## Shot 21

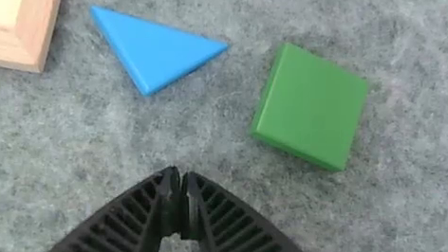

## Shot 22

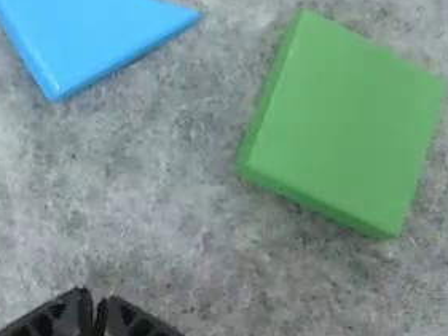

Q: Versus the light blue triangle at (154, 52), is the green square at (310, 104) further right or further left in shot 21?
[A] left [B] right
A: B
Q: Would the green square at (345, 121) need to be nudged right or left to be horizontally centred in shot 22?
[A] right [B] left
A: B
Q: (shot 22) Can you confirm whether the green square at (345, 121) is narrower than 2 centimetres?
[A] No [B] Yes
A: A
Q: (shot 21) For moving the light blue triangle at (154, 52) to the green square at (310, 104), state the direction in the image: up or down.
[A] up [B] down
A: B
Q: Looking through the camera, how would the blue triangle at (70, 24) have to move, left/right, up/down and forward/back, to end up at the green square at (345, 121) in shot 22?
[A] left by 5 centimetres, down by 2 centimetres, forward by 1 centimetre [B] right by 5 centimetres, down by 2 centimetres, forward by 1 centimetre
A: B
